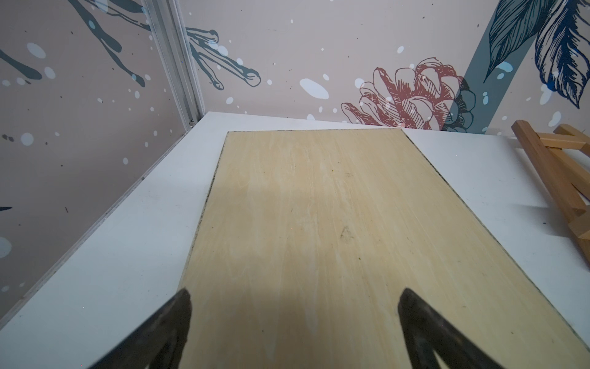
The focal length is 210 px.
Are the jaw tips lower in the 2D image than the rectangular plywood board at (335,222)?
yes
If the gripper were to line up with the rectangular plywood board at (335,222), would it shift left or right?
right
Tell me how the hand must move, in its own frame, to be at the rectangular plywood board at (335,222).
right: 4.4cm, down: 4.9cm and forward: 11.7cm
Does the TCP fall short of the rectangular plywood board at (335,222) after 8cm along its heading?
yes
